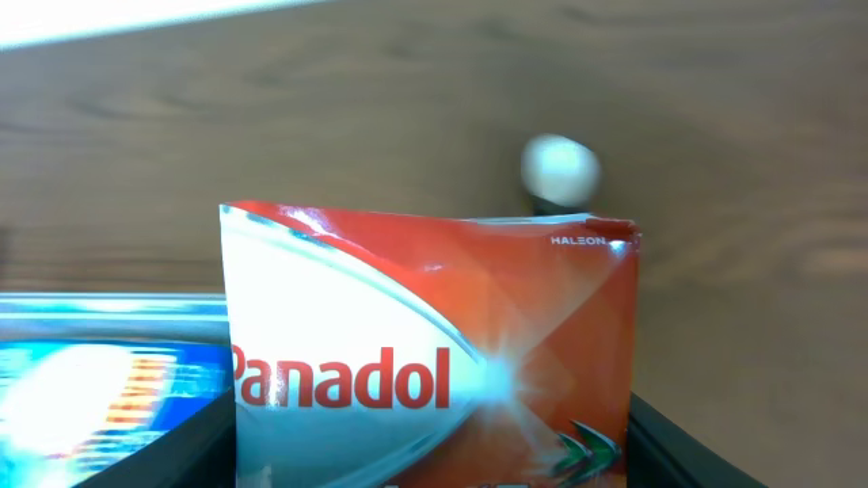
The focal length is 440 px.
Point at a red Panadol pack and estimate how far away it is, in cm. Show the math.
Pixel: (431, 331)
Endpoints: (233, 344), (632, 344)
Apparent span = 632 - 233 = 399 px
Actual span ~ 6.3 cm
Distance = focal length * actual span / apparent span = 440 * 6.3 / 399 = 6.9 cm
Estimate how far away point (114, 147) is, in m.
0.423
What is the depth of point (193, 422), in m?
0.067
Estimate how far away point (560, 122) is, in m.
0.371
